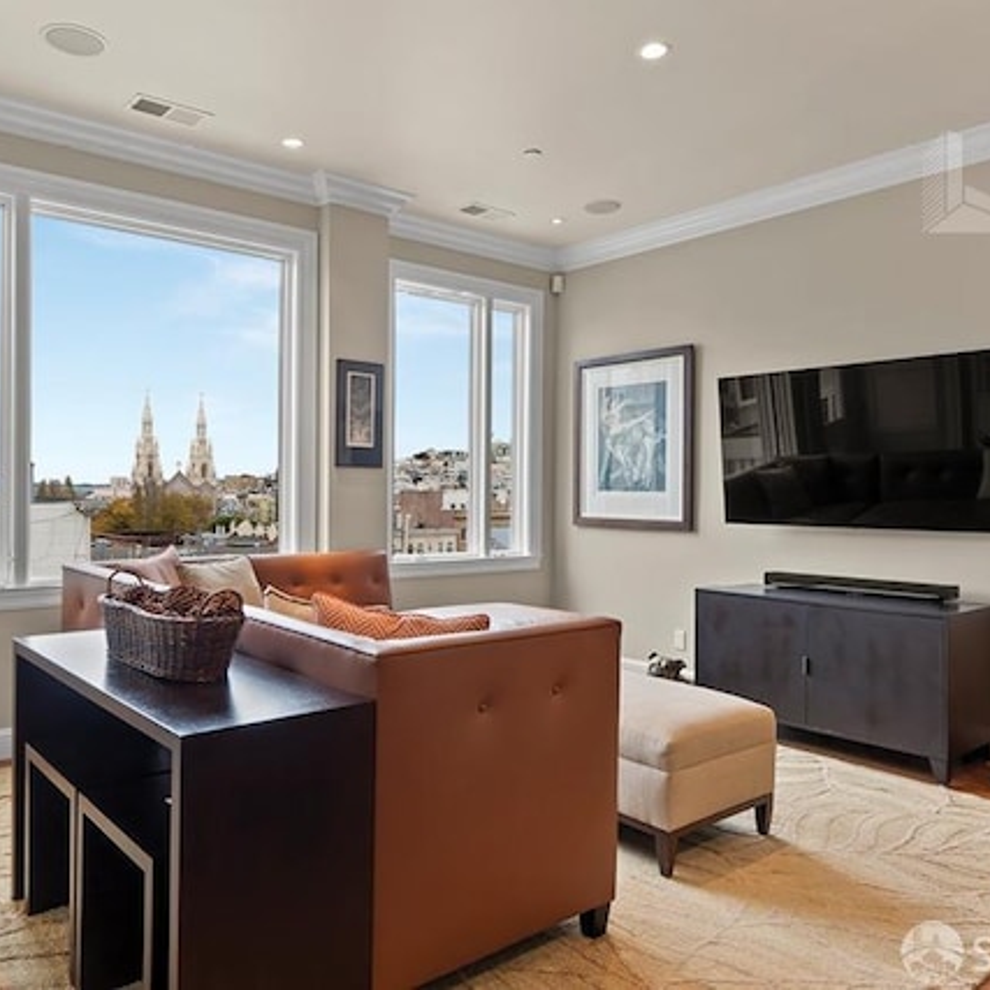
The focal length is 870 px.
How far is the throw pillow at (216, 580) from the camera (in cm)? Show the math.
Opposite edges: (180, 562), (262, 589)
True size ≈ 37.8 cm
Apparent size = sqrt((262 - 180)^2 + (589 - 562)^2) = 86 px
Distance = focal length * true size / apparent size = 870 * 37.8 / 86 = 382.4 cm
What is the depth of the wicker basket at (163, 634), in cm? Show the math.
Opposite edges: (102, 624), (244, 624)
True size ≈ 32.5 cm
Apparent size = 244 - 102 = 142 px
Distance = focal length * true size / apparent size = 870 * 32.5 / 142 = 199.1 cm
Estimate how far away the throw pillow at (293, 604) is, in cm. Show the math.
Opposite edges: (263, 596), (317, 615)
True size ≈ 16.3 cm
Apparent size = sqrt((317 - 263)^2 + (615 - 596)^2) = 57 px
Distance = focal length * true size / apparent size = 870 * 16.3 / 57 = 248.8 cm
